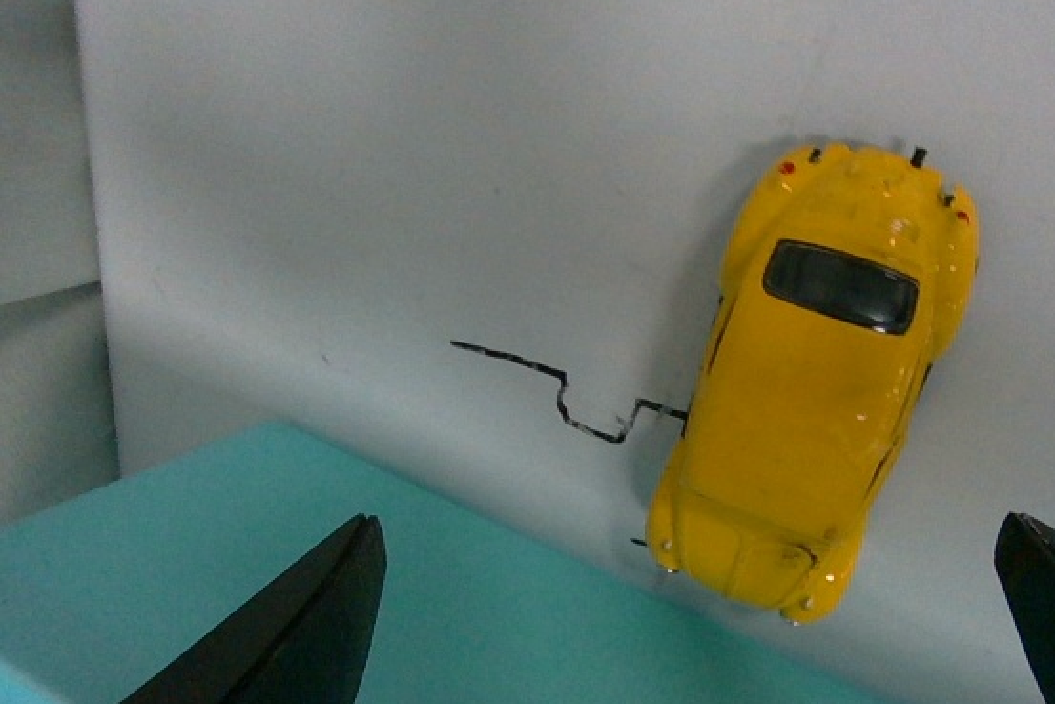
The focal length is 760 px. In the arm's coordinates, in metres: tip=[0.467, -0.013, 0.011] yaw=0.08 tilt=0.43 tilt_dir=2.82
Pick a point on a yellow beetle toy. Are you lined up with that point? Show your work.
Yellow beetle toy: pixel (821, 388)
Where the gripper would land: (747, 406)
Gap right in the picture ≈ 0.012 m
Gap up in the picture ≈ 0.006 m
Picture right, in the arm's axes = (cos(yaw), sin(yaw)) = (cos(0.08), sin(0.08)) = (0.997, 0.080)
Picture up, in the arm's axes = (-sin(yaw), cos(yaw)) = (-0.080, 0.997)
Move = gap right × picture right + gap up × picture up = 0.012 × (0.997, 0.080) + 0.006 × (-0.080, 0.997) = (0.011, 0.007) m
New position = tip + move = (0.467, -0.013) + (0.011, 0.007) = (0.478, -0.006) m
Distance to move = √(0.011² + 0.007²) = 0.013 m
Lined up (within 0.02 m)? 0.013 < 0.02, so yes
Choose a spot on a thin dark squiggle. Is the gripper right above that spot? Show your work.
Thin dark squiggle: pixel (556, 392)
Where the gripper would land: (747, 406)
Gap right in the picture ≈ -0.056 m
Gap up in the picture ≈ -0.020 m
Picture right, in the arm's axes = (cos(yaw), sin(yaw)) = (cos(0.08), sin(0.08)) = (0.997, 0.080)
Picture up, in the arm's axes = (-sin(yaw), cos(yaw)) = (-0.080, 0.997)
Move = gap right × picture right + gap up × picture up = -0.056 × (0.997, 0.080) + (-0.020) × (-0.080, 0.997) = (-0.054, -0.024) m
New position = tip + move = (0.467, -0.013) + (-0.054, -0.024) = (0.413, -0.037) m
Distance to move = √((-0.054)² + (-0.024)²) = 0.059 m
Lined up (within 0.02 m)? 0.059 ≥ 0.02, so no
